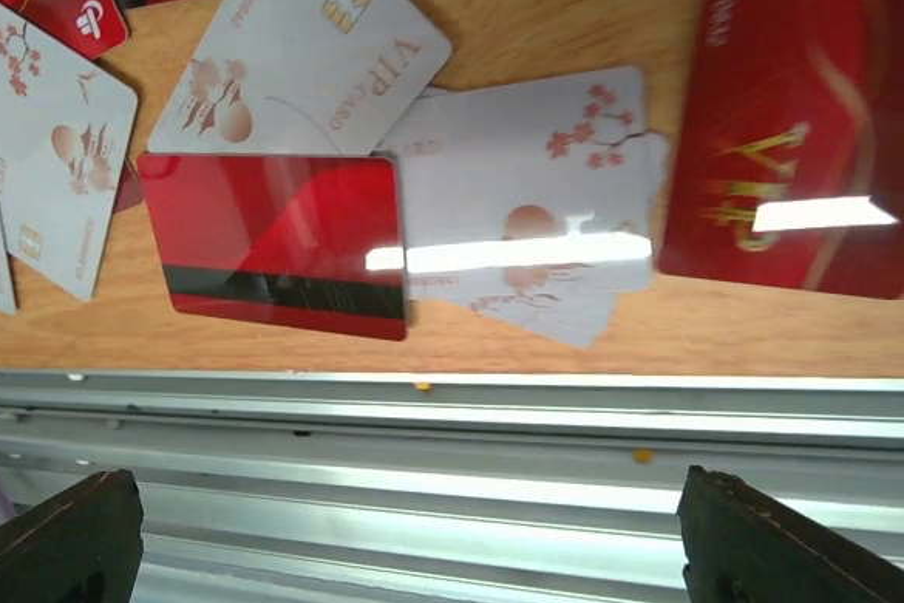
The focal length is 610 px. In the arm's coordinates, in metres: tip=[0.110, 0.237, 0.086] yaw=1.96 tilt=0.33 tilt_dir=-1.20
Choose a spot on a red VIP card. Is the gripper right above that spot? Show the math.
Red VIP card: pixel (271, 240)
Going straight down, the gripper lands at: (508, 293)
Error right in the picture ≈ -0.071 m
Error up in the picture ≈ 0.007 m
Picture right, in the arm's axes = (cos(yaw), sin(yaw)) = (cos(1.96), sin(1.96)) = (-0.379, 0.925)
Picture up, in the arm's axes = (-sin(yaw), cos(yaw)) = (-0.925, -0.379)
Move = error right × picture right + error up × picture up = -0.071 × (-0.379, 0.925) + 0.007 × (-0.925, -0.379) = (0.020, -0.068) m
Target = tip + move = (0.110, 0.237) + (0.020, -0.068) = (0.130, 0.169) m
Length of the move = √(0.020² + (-0.068)²) = 0.071 m
Lined up (within 0.02 m)? 0.071 ≥ 0.02, so no
